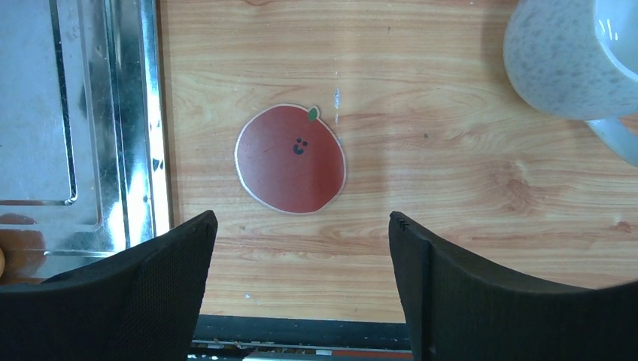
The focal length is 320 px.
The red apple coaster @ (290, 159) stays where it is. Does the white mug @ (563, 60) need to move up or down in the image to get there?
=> down
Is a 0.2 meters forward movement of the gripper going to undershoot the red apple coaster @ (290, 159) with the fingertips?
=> nope
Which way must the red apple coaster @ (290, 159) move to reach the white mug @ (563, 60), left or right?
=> right
